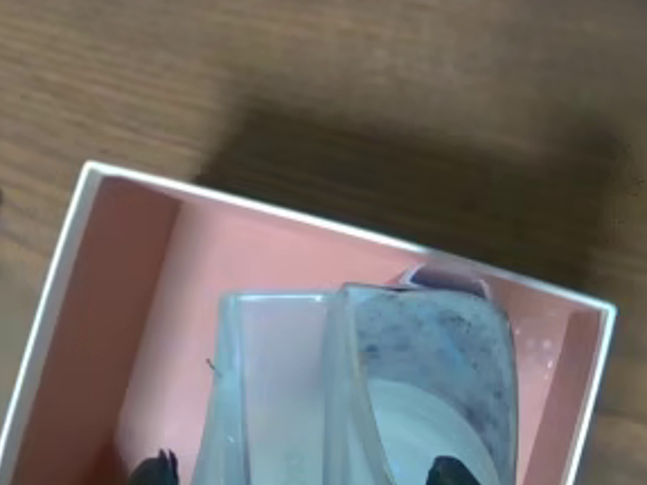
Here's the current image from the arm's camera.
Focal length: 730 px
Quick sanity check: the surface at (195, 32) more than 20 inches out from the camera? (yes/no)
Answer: No
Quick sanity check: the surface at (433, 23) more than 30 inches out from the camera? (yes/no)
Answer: No
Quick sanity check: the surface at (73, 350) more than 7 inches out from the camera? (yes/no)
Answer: Yes
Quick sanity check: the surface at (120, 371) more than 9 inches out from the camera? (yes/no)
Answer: Yes
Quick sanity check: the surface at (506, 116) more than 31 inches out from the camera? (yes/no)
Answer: No
